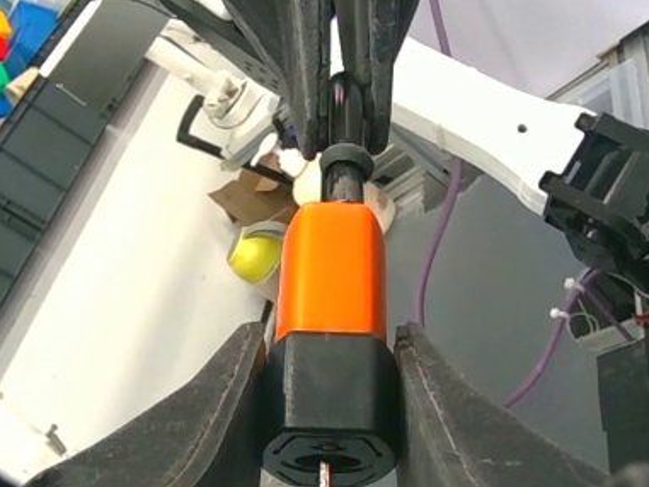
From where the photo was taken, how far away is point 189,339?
100.52 inches

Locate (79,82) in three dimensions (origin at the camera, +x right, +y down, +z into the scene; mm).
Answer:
(-323, -213, 978)

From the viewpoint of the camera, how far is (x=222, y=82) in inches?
56.42

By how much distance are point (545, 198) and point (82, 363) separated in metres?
2.043

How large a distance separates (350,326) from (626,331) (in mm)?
484

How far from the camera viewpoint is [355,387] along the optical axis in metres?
0.113

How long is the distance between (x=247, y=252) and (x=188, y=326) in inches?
72.11

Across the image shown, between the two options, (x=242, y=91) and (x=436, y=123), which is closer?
(x=436, y=123)

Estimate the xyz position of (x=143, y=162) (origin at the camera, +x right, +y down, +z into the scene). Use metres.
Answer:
(-0.668, -0.300, 2.750)

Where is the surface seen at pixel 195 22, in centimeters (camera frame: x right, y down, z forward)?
(-9.1, -15.6, 52.2)

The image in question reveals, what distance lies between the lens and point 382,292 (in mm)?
128

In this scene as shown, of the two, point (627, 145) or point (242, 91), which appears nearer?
point (627, 145)

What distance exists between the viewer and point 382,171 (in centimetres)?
102.4

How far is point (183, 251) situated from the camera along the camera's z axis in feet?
8.823

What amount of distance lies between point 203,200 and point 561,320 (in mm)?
2355

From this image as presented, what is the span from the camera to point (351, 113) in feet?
0.517

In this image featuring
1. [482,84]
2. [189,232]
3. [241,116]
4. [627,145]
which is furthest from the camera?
[189,232]

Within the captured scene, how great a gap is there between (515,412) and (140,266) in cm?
210.5

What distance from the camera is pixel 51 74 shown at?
0.920 meters

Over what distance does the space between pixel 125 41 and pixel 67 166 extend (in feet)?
5.346

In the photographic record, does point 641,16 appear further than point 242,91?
No

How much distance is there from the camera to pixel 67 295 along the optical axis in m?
2.337

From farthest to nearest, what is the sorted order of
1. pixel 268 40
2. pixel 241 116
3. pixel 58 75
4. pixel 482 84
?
pixel 241 116, pixel 58 75, pixel 482 84, pixel 268 40
